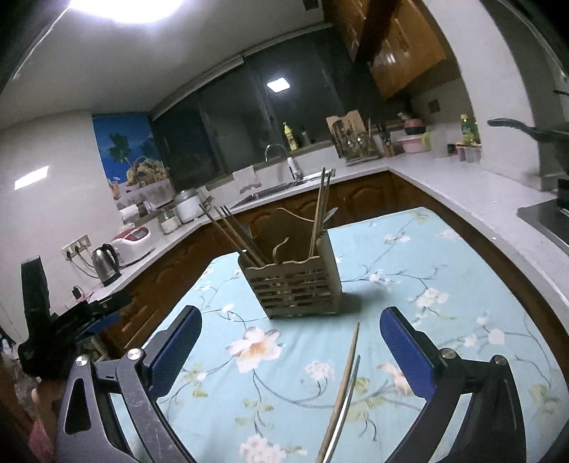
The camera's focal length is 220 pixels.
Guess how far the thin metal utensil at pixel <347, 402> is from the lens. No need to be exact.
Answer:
Its depth is about 20 cm.
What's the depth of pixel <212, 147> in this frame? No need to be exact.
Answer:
About 205 cm from the camera.
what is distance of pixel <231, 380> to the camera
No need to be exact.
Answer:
Pixel <231, 380> sits about 29 cm away.
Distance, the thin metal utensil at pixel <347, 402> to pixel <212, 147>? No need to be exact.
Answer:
About 237 cm.
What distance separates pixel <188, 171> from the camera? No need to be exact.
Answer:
220 cm from the camera.
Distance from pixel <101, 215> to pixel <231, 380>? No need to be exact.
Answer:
174 cm or so.
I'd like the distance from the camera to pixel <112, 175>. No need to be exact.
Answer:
It's roughly 147 cm from the lens.
